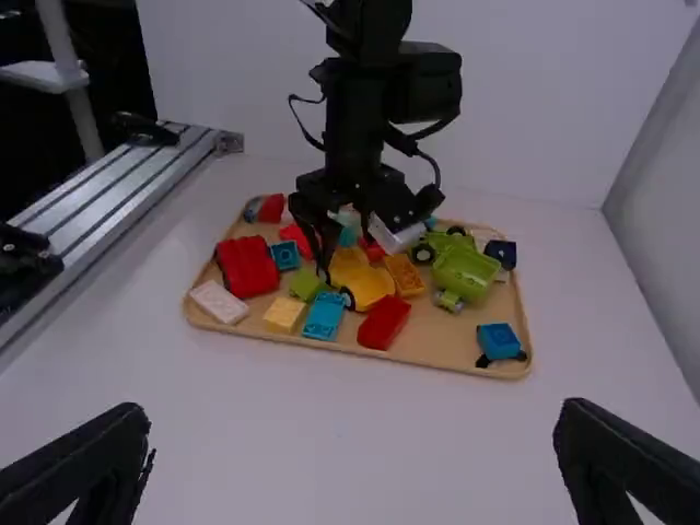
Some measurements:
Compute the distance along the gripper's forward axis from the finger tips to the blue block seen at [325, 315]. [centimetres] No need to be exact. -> 31 centimetres
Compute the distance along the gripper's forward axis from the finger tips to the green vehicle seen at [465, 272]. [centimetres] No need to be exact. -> 37 centimetres
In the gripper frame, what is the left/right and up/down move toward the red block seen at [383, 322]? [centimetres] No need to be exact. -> right by 3 centimetres; down by 17 centimetres
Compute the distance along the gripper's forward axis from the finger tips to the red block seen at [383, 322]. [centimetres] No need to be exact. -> 31 centimetres
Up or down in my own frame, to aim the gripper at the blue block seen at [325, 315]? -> down
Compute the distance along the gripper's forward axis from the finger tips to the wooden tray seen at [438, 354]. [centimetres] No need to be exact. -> 29 centimetres
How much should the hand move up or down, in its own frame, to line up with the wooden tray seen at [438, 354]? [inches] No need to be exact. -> down by 8 inches
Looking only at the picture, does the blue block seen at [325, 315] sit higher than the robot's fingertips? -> yes
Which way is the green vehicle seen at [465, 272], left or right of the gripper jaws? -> right
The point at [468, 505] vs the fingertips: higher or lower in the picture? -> lower
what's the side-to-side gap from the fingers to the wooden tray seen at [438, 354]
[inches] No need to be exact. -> right by 3 inches
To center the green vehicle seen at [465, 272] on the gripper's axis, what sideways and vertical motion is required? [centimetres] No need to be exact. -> right by 13 centimetres; down by 15 centimetres
